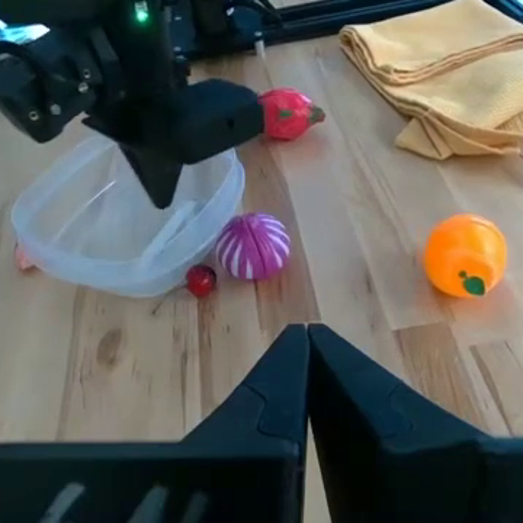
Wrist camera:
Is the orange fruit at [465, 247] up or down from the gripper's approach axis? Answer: In the gripper's own frame, the vertical direction toward the orange fruit at [465, 247] is down.
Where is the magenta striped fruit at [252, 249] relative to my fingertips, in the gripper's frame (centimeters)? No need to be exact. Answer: The gripper should go 2 cm left, 6 cm down and 23 cm forward.
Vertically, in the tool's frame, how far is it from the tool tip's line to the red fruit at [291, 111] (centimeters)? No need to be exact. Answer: You need 3 cm up.
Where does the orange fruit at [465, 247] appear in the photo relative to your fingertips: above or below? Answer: The orange fruit at [465, 247] appears above the fingertips in the photo.
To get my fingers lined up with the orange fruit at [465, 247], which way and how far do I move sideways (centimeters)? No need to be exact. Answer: It's 12 cm right.
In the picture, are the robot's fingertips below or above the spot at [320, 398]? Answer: In the picture, the robot's fingertips are above the spot at [320, 398].
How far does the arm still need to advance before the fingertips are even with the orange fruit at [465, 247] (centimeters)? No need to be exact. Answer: 20 cm or so.
